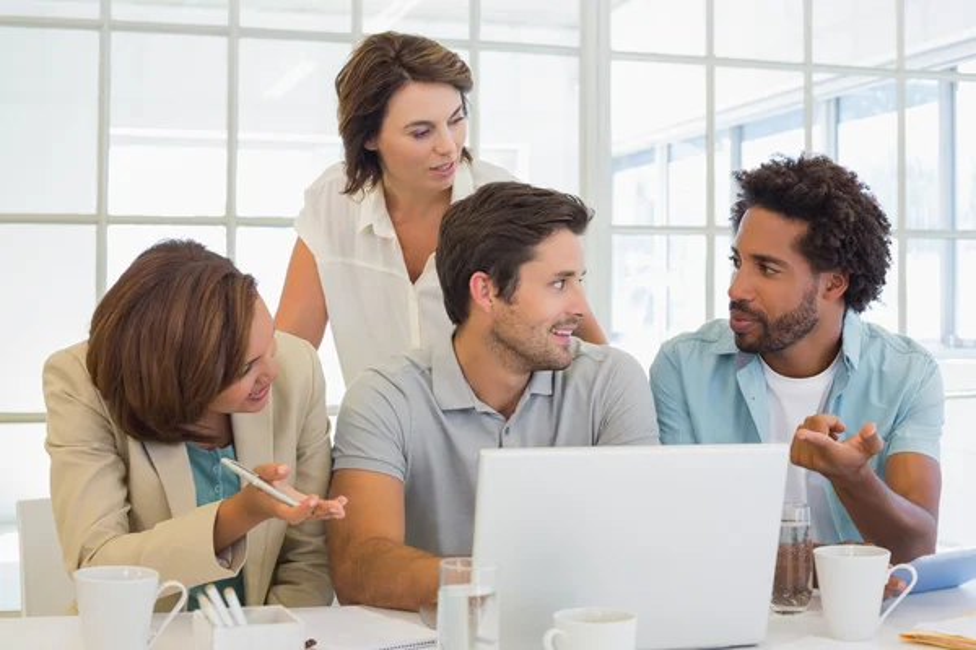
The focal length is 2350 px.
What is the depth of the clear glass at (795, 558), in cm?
272.8
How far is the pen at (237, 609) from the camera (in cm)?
241.9
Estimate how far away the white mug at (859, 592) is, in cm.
260.8
